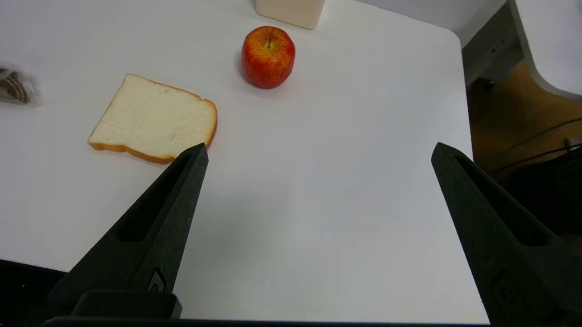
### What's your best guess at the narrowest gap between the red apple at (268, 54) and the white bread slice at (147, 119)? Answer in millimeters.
Roughly 62 millimeters

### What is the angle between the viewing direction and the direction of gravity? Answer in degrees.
Roughly 27 deg

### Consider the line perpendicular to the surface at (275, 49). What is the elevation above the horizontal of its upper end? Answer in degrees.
Roughly 81 deg

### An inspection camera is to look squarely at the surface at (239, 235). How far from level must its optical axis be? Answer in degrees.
Roughly 90 deg

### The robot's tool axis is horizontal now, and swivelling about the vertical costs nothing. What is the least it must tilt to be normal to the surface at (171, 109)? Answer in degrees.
Roughly 89 deg

